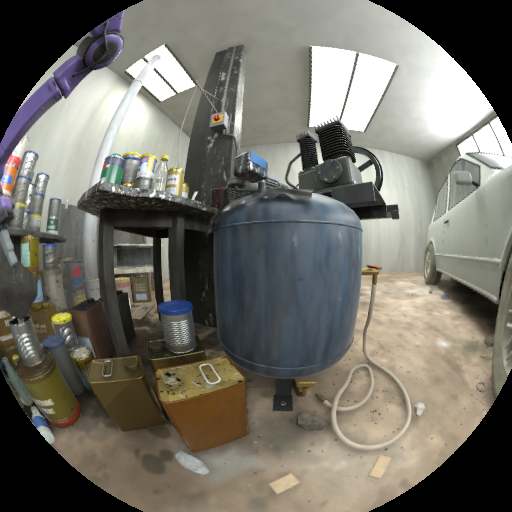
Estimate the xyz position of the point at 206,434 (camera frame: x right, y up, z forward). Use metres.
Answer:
(-0.104, -0.374, 0.198)

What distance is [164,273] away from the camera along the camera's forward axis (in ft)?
8.156

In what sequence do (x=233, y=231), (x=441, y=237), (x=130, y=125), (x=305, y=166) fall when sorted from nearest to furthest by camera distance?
(x=233, y=231) → (x=305, y=166) → (x=441, y=237) → (x=130, y=125)

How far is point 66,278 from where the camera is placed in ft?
1.545

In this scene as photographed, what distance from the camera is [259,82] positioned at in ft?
4.908

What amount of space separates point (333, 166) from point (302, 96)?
2.562 m

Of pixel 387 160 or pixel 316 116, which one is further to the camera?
pixel 387 160

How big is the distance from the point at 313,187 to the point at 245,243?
1.392 ft

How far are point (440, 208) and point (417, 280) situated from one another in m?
1.211

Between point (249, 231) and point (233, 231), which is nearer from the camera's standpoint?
point (249, 231)

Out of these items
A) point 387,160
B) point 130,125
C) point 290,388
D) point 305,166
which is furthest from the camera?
point 387,160

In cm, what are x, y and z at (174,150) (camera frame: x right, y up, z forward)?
(-150.7, 195.0, 243.5)

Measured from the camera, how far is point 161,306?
349mm

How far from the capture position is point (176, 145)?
8.060 feet

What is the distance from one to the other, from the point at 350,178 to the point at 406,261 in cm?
381.5

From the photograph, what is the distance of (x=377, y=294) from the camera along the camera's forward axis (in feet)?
4.705

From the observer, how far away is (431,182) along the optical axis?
2.362m

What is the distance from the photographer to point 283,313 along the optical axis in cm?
31.5

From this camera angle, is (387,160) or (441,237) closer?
(441,237)

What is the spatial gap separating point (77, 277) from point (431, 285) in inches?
140.68

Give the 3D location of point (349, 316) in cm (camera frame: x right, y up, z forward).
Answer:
(22.4, -14.5, 34.4)

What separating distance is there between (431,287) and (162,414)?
274.5 centimetres

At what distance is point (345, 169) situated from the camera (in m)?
0.463
